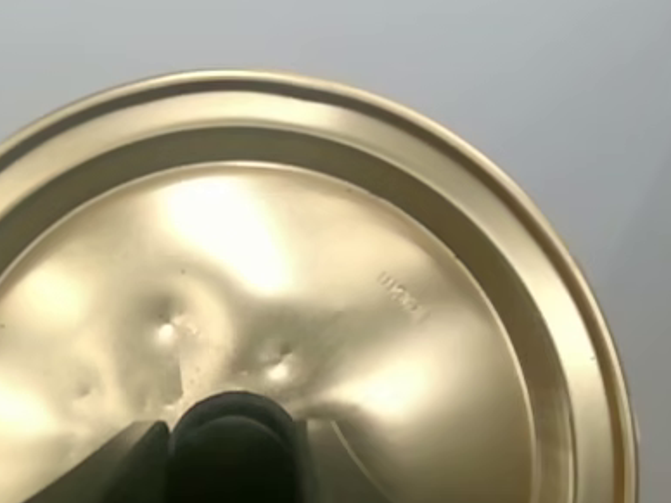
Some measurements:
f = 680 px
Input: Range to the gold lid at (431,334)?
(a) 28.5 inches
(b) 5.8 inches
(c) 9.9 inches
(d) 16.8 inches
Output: b
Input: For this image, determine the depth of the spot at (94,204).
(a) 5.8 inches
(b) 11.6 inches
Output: a
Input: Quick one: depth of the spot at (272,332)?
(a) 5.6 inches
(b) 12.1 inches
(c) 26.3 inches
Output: a
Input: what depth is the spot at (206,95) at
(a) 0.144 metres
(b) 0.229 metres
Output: a
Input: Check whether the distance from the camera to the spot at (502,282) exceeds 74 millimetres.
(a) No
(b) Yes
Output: b
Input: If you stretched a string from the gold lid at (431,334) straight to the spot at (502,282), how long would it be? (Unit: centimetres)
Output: 1.9 centimetres.
